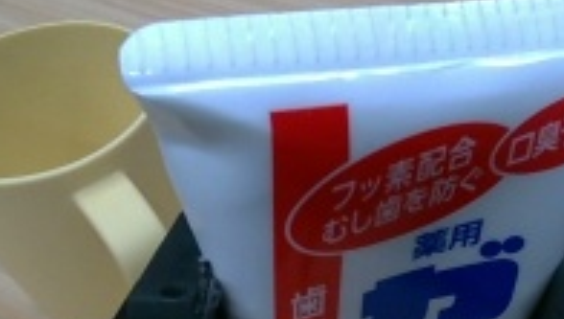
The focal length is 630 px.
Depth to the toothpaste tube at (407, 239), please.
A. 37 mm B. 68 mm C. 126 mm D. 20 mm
B
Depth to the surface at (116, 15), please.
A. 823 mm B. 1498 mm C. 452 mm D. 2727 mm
C
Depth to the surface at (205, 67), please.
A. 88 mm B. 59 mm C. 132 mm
B
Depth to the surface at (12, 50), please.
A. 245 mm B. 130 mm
A
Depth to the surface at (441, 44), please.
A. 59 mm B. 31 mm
A
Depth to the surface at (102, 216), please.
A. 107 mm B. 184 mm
B
